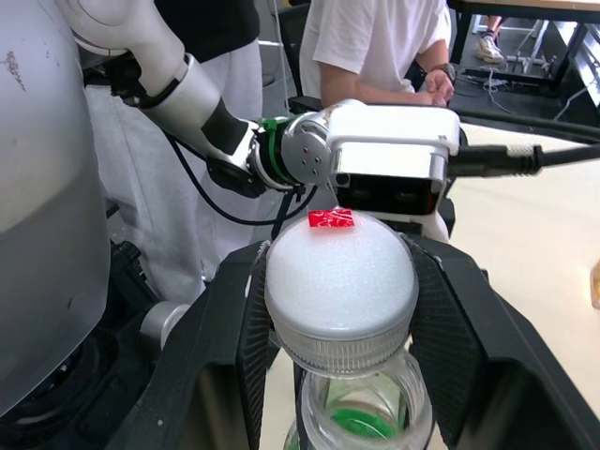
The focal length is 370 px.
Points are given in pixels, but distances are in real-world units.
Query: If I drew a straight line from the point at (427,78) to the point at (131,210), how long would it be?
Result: ~33.9 inches
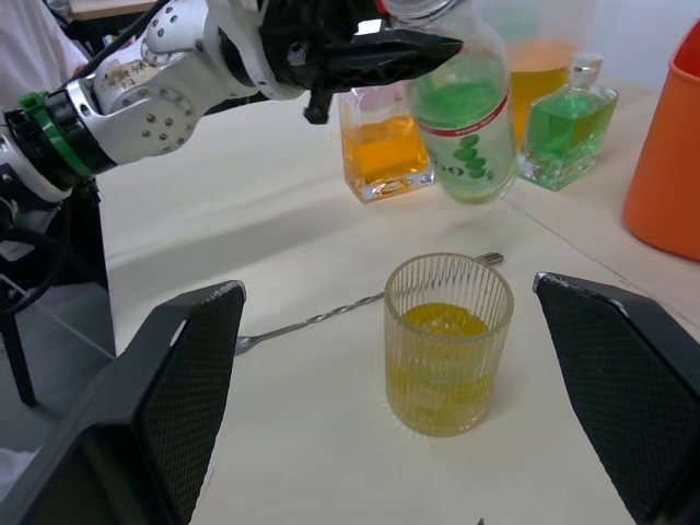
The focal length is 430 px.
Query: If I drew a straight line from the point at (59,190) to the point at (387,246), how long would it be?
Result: ~10.6 inches
